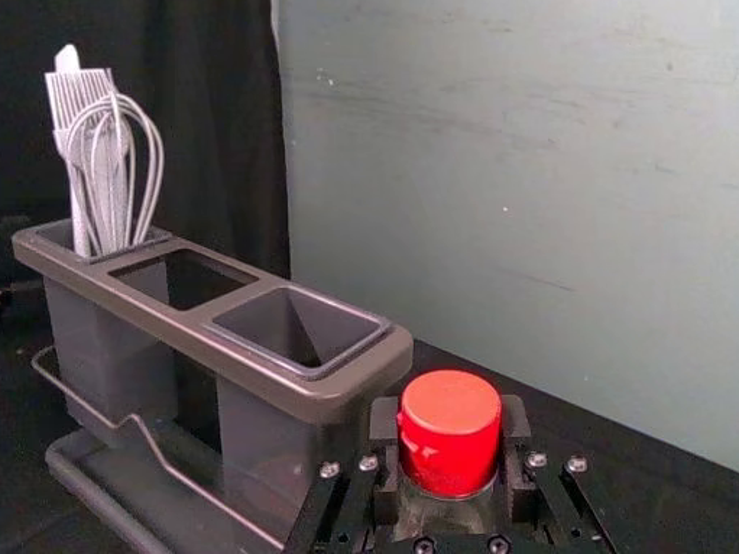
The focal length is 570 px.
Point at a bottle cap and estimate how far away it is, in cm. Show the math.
Location: (459, 395)
Edge pixels: (444, 495), (451, 371)
Size in the image = √((451 − 444)² + (495 − 371)²) = 124 px
True size ≈ 3.0 cm
Distance = focal length × true size ÷ size in the image = 570 × 3.0 ÷ 124 = 13.8 cm
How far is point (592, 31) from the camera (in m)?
0.66
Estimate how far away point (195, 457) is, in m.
0.36
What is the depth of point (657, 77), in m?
0.63
